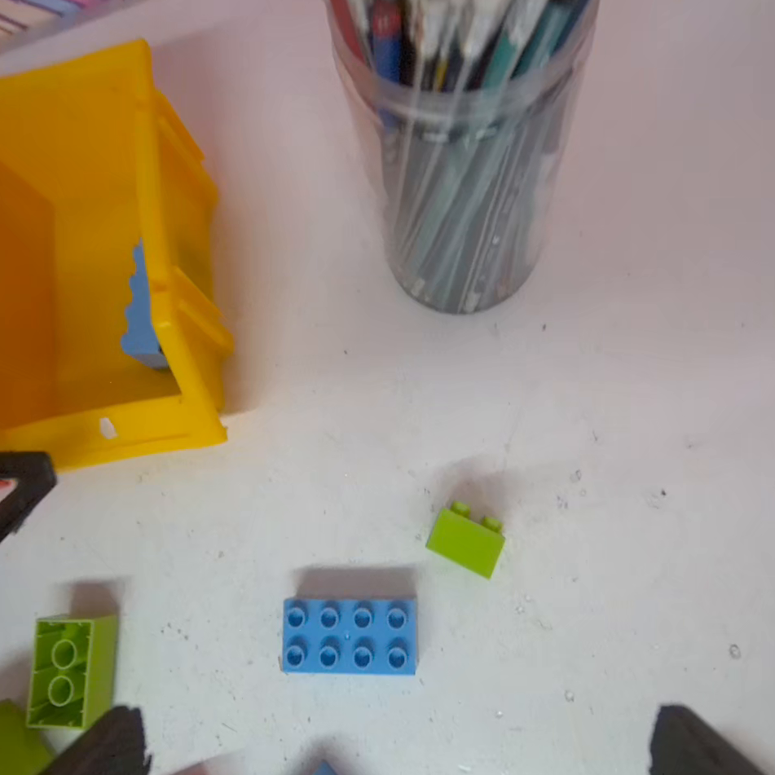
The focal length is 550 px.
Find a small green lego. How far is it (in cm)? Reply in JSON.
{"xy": [468, 543], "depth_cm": 24.8}
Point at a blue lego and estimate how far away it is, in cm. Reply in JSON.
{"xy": [337, 635], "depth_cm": 26.1}
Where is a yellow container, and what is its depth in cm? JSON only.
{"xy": [60, 156], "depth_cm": 30.7}
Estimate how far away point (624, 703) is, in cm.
25.5
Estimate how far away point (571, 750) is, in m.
0.255
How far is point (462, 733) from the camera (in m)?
0.263
